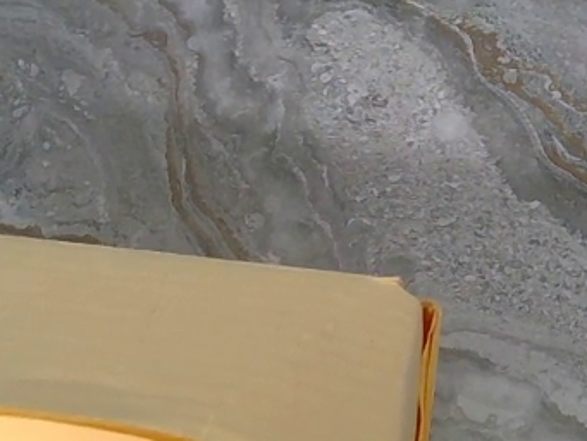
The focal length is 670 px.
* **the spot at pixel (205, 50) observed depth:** 25.4 cm
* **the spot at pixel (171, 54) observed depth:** 25.6 cm
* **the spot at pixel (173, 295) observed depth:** 11.0 cm
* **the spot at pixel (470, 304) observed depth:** 20.6 cm
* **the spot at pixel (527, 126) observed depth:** 22.2 cm
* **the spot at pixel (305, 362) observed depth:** 9.7 cm
